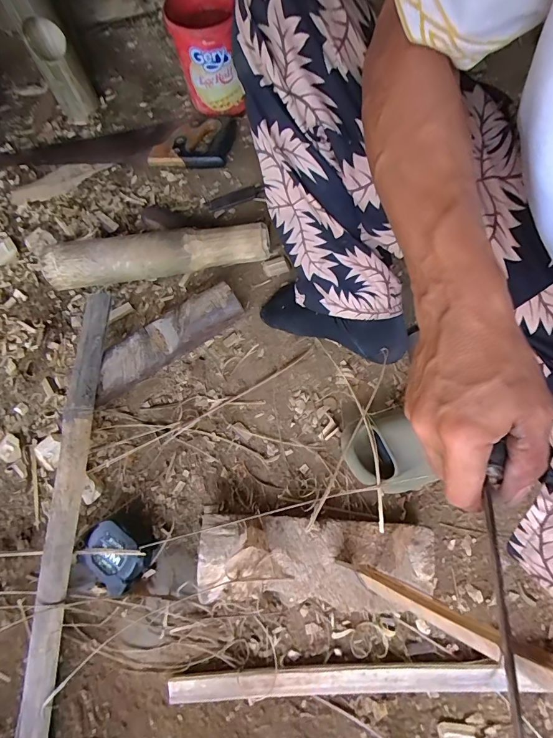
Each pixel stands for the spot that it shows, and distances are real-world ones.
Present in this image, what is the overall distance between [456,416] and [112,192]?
2.404 ft

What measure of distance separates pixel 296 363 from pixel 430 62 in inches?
16.03

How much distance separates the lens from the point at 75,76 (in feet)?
2.271

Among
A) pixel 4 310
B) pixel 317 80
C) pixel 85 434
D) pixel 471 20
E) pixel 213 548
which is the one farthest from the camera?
pixel 4 310

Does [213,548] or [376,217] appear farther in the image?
[213,548]

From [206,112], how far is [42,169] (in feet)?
1.102

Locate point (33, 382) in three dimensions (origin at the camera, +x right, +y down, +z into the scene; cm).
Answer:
(-38.5, 2.1, 60.1)

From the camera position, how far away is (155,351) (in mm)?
560

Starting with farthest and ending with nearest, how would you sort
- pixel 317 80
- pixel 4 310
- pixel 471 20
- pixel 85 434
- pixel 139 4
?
pixel 139 4 → pixel 4 310 → pixel 85 434 → pixel 317 80 → pixel 471 20

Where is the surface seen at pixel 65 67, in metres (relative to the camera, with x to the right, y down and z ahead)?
(-0.373, -0.533, 0.673)

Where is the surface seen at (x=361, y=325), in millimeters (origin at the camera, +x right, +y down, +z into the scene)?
(118, -61, 525)

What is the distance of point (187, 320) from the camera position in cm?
55.8

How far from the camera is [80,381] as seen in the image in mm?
527

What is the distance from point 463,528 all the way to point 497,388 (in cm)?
40.4

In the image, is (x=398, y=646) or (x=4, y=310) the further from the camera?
(x=4, y=310)

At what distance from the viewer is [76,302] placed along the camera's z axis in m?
0.642

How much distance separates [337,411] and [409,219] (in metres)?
0.357

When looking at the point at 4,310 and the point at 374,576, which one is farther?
the point at 4,310

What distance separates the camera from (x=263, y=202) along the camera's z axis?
688 mm

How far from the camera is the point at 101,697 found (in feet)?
1.565

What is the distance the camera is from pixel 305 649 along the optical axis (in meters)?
0.486

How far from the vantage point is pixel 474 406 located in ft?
0.701

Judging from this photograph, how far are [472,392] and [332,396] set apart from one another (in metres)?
0.363
